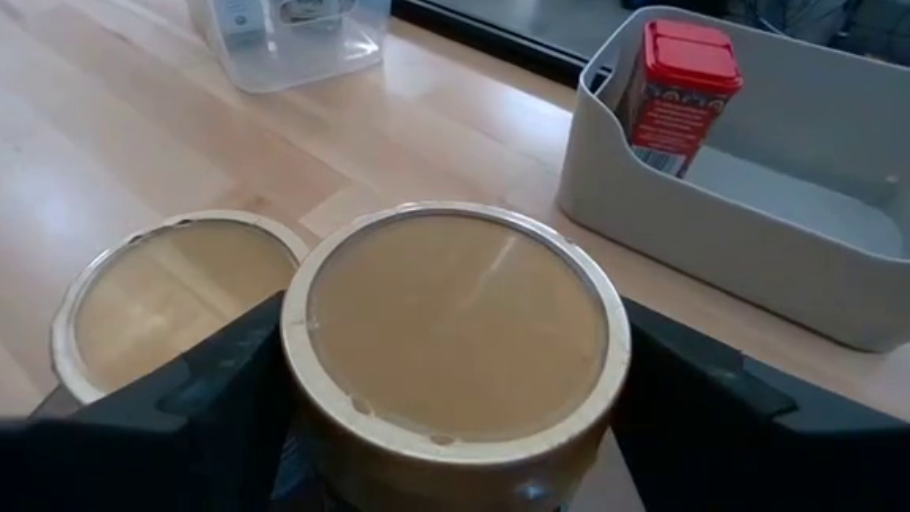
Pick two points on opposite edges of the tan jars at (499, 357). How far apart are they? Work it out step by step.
True span ≈ 5.3 cm
Opposite edges: (286, 357), (631, 357)
Span in pixels = 631 - 286 = 345 px
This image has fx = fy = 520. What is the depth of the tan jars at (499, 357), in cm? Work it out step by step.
Distance = focal length * true span / span in pixels = 520 * 5.3 / 345 = 8.0 cm
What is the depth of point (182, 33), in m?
0.430
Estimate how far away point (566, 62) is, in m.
0.395
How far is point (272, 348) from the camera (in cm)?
8.2
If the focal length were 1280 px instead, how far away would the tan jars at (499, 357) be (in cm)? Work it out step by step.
Distance = focal length * true span / span in pixels = 1280 * 5.3 / 345 = 19.7 cm
